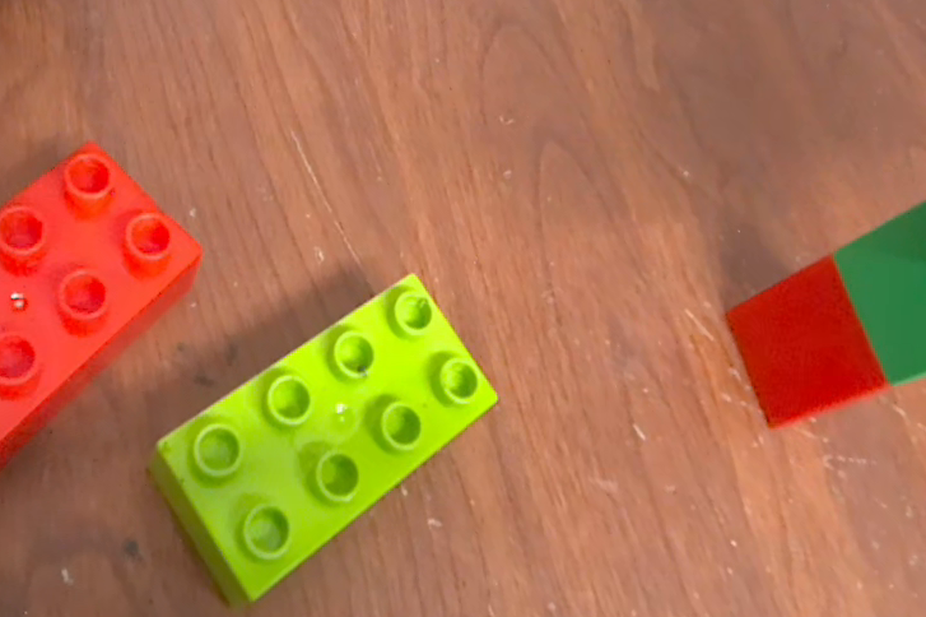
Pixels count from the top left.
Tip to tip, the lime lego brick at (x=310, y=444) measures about 6.5 centimetres.
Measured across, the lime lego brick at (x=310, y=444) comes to 3.0 centimetres.
